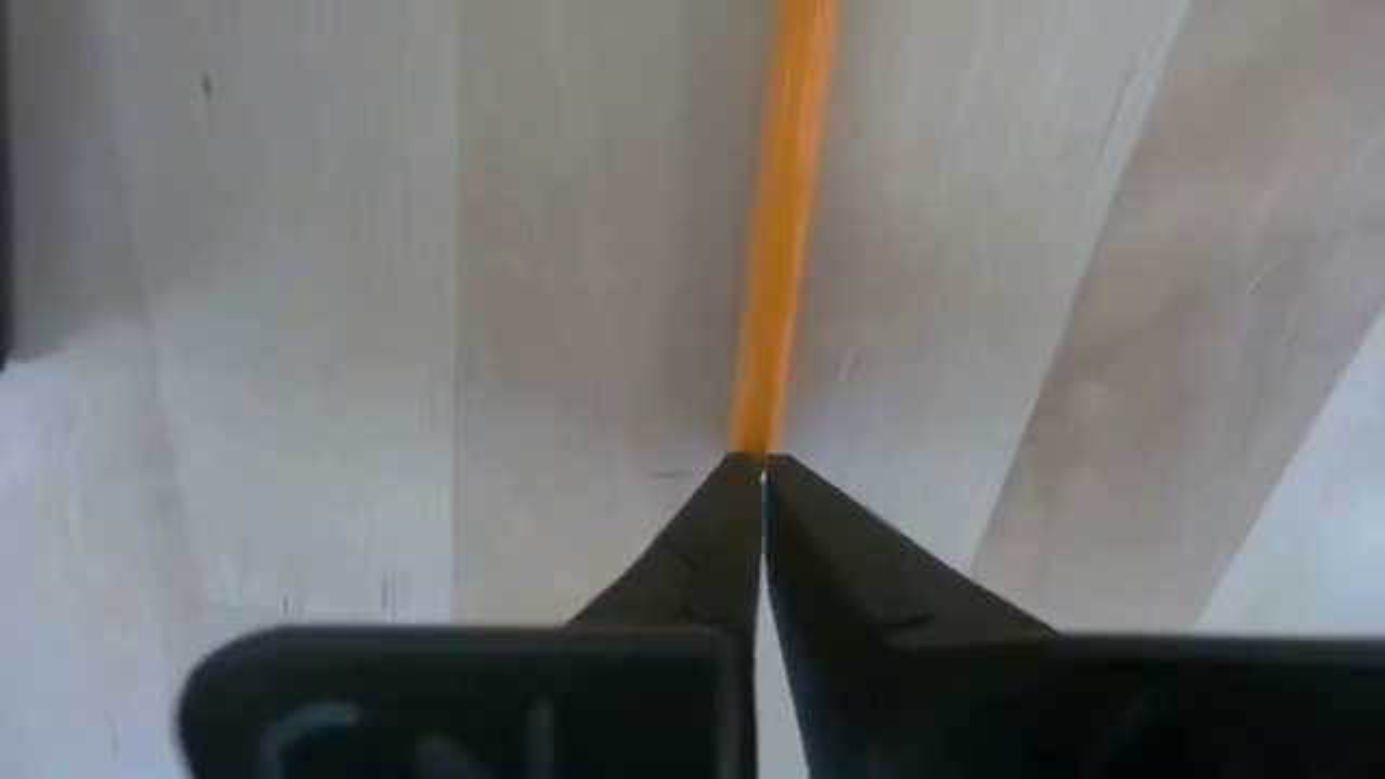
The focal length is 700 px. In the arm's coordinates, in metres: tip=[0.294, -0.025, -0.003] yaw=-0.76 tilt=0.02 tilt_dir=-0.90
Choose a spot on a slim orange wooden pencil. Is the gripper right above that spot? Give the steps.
Slim orange wooden pencil: pixel (782, 217)
Spot straight below the gripper: (748, 471)
Error right in the image ≈ 0.002 m
Error up in the image ≈ 0.042 m
Image right, in the arm's axes = (cos(yaw), sin(yaw)) = (cos(-0.76), sin(-0.76)) = (0.725, -0.689)
Image up, in the arm's axes = (-sin(yaw), cos(yaw)) = (0.689, 0.725)
Move = error right * image right + error up * image up = 0.002 * (0.725, -0.689) + 0.042 * (0.689, 0.725) = (0.030, 0.029) m
Target = tip + move = (0.294, -0.025) + (0.030, 0.029) = (0.324, 0.004) m
Length of the move = sqrt(0.030^2 + 0.029^2) = 0.042 m
Lined up (within 0.02 m)? 0.042 >= 0.02, so no
